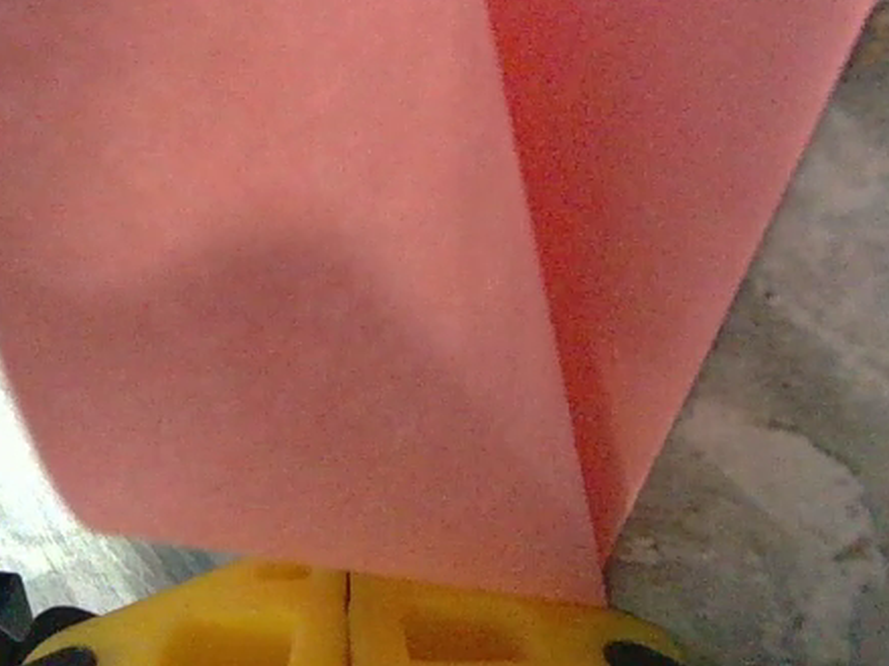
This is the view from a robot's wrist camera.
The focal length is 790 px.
gripper-frame vertical shift to the pink sheet at column 183, row 9 (cm) = up 6.4
the pink sheet at column 183, row 9 L/R = left
